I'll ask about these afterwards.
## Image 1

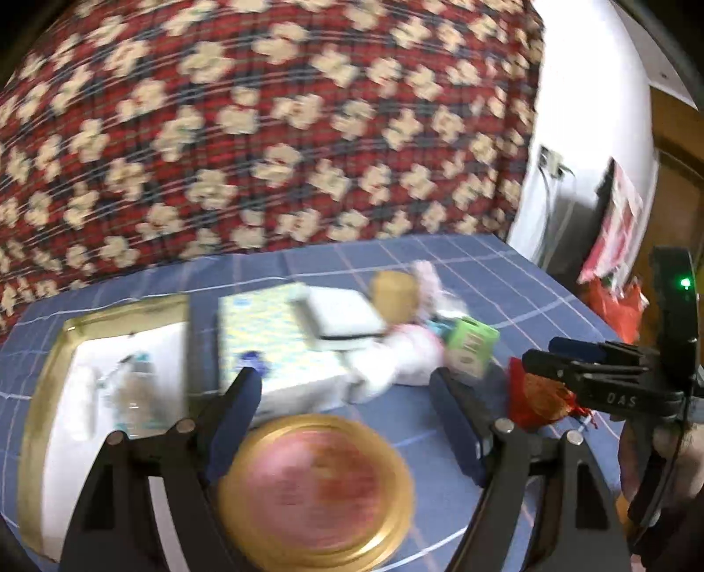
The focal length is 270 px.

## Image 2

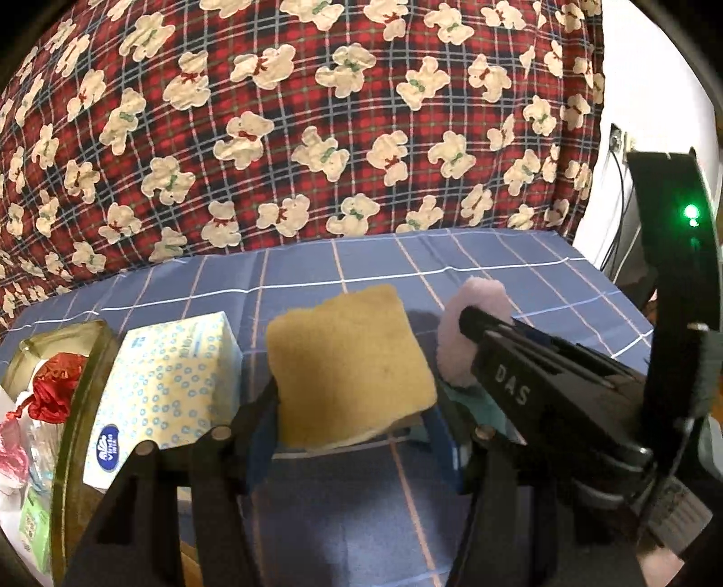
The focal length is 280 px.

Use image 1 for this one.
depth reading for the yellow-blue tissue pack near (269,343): 0.205 m
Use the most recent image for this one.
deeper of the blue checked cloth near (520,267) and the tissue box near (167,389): The blue checked cloth
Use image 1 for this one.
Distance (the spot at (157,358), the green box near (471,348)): 0.326 m
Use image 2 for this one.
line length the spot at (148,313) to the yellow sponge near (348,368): 0.284 m
